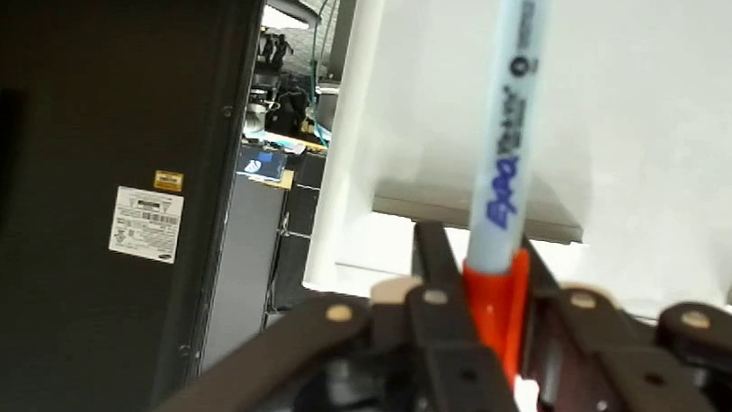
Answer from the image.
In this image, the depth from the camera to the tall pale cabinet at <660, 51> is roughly 998 mm.
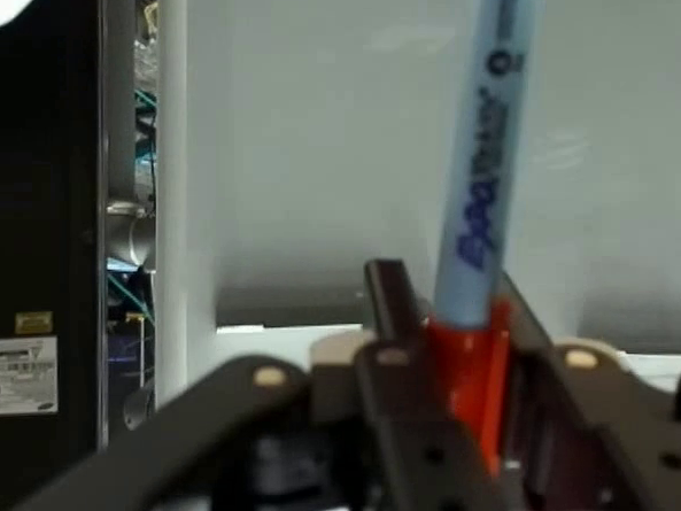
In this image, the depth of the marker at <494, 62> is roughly 126 mm.
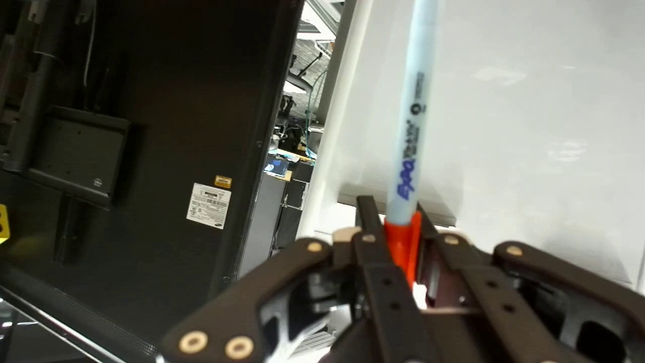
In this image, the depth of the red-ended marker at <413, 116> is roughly 130 mm.
